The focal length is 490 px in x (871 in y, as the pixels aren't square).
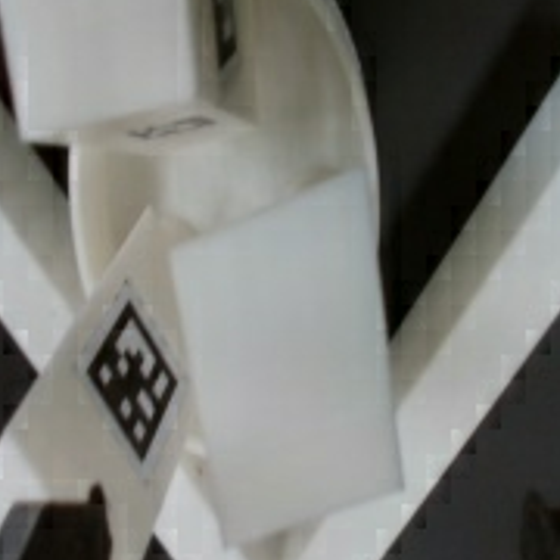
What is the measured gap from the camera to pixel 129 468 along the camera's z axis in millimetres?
129

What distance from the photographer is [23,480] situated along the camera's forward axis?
113 millimetres

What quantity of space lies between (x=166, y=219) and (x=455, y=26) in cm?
10.6

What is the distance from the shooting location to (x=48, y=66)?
3.60 inches

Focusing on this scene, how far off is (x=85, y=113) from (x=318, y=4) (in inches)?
2.98

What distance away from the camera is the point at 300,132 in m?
0.17

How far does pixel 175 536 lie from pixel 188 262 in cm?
11.9

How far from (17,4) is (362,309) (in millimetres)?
70

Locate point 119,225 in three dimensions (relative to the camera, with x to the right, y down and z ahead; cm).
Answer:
(-5.8, -1.1, 17.9)

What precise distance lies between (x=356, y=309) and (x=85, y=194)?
0.376 feet

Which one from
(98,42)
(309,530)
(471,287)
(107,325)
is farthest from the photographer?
(309,530)

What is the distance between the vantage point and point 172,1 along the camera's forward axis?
0.286 feet

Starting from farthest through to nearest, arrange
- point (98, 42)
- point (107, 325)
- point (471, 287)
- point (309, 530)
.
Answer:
point (309, 530) → point (471, 287) → point (107, 325) → point (98, 42)

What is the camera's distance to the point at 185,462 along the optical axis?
7.25 inches

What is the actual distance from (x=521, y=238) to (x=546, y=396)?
0.06 m

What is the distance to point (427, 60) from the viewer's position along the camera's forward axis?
6.75 inches

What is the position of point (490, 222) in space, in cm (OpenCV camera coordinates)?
(7.1, -1.1, 16.7)

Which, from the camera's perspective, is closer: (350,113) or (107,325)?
(107,325)

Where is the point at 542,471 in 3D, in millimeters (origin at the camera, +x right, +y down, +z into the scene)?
(105, 43, 198)

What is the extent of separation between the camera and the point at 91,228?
169 millimetres

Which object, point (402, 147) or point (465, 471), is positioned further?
point (465, 471)

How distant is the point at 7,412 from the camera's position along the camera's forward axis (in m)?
0.22

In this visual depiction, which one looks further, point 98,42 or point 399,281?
point 399,281
